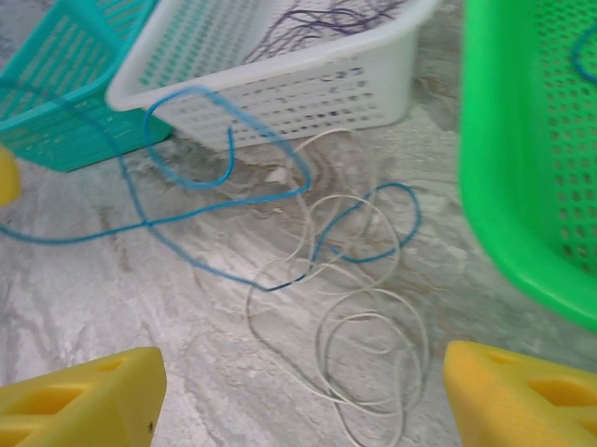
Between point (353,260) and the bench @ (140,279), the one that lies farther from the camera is the bench @ (140,279).
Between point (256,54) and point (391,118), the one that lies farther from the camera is point (256,54).
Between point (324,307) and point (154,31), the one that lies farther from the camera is point (154,31).
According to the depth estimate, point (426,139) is 279 mm from the camera.
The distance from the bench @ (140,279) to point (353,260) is 196 mm.
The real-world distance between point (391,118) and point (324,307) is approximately 156 mm.
